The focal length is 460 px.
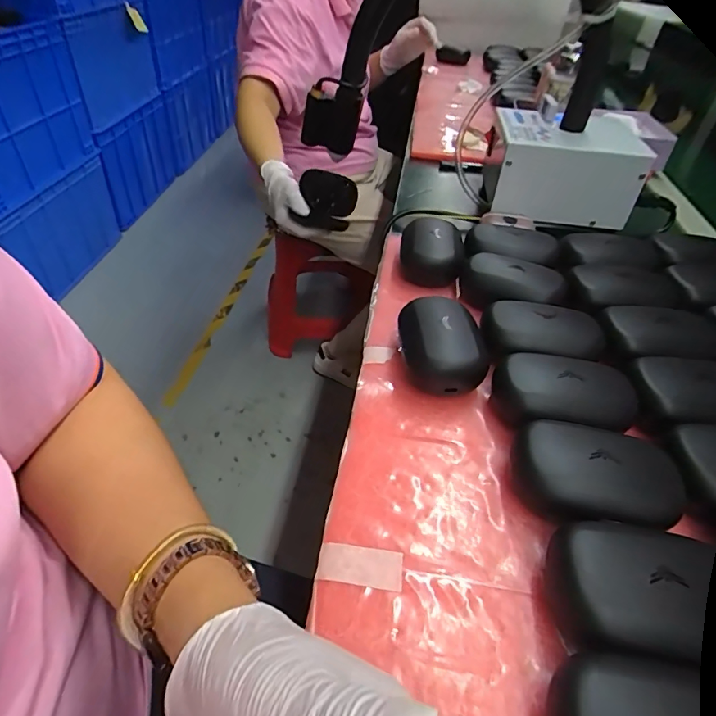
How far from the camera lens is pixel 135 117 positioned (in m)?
1.747

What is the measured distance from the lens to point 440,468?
0.281 meters

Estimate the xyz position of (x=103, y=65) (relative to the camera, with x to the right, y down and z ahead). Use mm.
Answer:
(-837, -964, 1516)

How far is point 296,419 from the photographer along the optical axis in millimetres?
1198

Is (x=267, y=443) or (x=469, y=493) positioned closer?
(x=469, y=493)

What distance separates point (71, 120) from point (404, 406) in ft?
5.253

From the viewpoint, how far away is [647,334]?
1.094 ft

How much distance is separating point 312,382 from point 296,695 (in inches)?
46.02

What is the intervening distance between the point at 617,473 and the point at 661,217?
0.407 meters

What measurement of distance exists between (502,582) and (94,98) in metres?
1.820

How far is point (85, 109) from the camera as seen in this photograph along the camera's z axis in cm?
144.5

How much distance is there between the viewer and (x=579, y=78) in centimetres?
60.0

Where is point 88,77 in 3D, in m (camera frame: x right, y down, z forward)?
(-0.844, -0.880, 1.445)

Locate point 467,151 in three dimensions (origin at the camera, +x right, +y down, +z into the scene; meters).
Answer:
(0.165, -0.312, 0.694)

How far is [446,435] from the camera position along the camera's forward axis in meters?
0.301

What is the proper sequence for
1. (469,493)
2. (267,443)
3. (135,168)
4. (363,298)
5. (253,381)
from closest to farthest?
(469,493) < (267,443) < (253,381) < (363,298) < (135,168)

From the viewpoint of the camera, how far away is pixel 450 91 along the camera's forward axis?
2.942 feet

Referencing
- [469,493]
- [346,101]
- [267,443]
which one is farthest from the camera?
[267,443]

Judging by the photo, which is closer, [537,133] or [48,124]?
[537,133]

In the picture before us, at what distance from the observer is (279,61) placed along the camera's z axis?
0.804 meters

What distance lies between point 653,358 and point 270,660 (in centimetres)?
30.2

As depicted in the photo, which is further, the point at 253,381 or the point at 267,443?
the point at 253,381

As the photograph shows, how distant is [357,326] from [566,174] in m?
0.804
